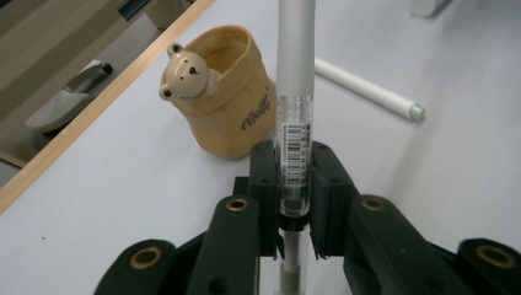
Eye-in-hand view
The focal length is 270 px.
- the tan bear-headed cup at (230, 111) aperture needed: 70 millimetres
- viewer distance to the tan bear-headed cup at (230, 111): 194 millimetres
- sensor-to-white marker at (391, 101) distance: 202 millimetres
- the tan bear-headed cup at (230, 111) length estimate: 104 millimetres
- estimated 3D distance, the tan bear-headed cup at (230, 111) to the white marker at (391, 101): 122 millimetres
